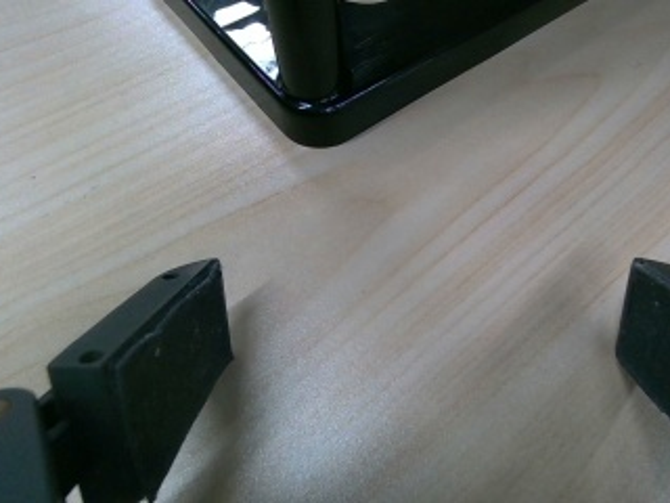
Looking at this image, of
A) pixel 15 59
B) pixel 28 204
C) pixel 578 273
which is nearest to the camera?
pixel 578 273

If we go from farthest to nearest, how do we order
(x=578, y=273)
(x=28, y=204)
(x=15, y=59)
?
(x=15, y=59)
(x=28, y=204)
(x=578, y=273)

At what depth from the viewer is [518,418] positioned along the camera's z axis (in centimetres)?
9.1

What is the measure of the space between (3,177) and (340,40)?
0.317 ft

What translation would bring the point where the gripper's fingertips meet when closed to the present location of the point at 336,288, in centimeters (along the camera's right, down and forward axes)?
(-2.0, 0.1, -0.5)

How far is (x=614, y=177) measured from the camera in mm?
116

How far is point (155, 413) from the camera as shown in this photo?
0.222 feet

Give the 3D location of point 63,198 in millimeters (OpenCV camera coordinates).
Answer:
(-70, -14, 125)

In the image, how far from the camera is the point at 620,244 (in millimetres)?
106

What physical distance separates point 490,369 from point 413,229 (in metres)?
0.038

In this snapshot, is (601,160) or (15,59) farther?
(15,59)

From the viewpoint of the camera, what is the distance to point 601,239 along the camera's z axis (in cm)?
10.7

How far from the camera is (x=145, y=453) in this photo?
0.214 feet

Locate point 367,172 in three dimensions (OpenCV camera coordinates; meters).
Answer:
(0.009, -0.021, 0.122)

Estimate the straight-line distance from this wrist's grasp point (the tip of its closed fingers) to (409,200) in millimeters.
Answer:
21

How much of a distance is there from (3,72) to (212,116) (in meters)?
0.069

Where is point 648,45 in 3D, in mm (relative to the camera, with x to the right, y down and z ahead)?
(102, -67, 137)

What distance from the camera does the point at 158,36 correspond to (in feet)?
0.500

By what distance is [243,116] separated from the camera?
5.27 inches

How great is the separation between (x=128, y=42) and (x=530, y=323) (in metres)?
0.148

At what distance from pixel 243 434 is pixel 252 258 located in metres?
0.040

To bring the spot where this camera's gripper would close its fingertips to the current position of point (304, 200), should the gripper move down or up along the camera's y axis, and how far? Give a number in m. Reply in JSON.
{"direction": "up", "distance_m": 0.021}

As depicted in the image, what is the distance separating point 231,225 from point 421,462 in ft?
0.232

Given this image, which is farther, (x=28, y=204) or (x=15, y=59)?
(x=15, y=59)

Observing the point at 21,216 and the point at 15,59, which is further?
the point at 15,59

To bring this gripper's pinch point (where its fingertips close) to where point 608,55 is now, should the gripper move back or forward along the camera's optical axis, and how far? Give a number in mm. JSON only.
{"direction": "forward", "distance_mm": 25}

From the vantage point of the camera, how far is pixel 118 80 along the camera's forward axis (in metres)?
0.144
